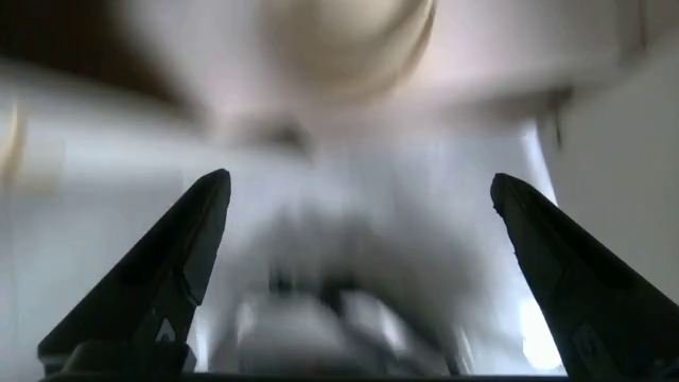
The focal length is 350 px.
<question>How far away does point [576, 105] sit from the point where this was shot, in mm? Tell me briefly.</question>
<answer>Point [576, 105] has a depth from the camera of 358 mm.</answer>
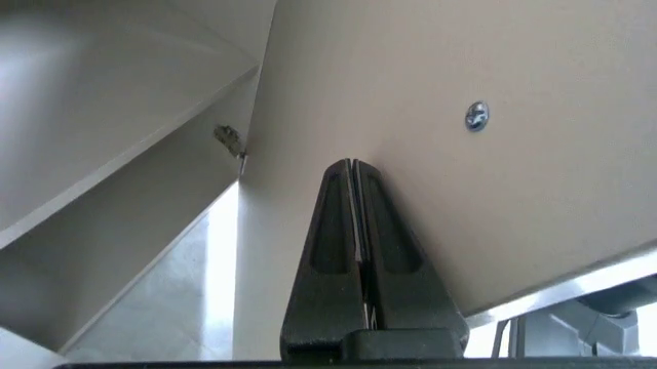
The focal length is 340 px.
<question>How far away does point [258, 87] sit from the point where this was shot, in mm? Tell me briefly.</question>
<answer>Point [258, 87] has a depth from the camera of 491 mm.</answer>
